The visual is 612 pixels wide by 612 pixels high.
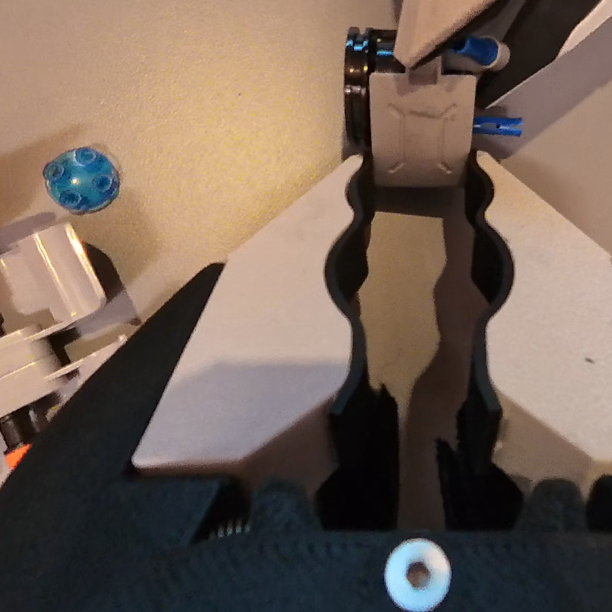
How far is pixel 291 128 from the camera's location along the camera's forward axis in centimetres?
14.9

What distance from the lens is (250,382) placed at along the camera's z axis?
0.08 metres

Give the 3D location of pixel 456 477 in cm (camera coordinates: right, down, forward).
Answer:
(4.4, 4.7, 15.2)

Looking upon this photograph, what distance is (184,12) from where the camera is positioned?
14.8 centimetres

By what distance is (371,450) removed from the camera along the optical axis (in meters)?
0.15

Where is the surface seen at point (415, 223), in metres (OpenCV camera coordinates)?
(0.033, -0.025, 0.151)

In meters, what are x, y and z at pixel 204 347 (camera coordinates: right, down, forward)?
(-0.013, 0.005, 0.085)

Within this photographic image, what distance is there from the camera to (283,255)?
99 mm

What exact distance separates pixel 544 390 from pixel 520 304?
0.02 m

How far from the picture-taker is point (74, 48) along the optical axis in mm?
147

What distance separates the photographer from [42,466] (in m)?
0.07

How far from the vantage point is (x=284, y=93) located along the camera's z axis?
0.489 ft

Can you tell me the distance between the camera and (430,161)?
0.12 meters
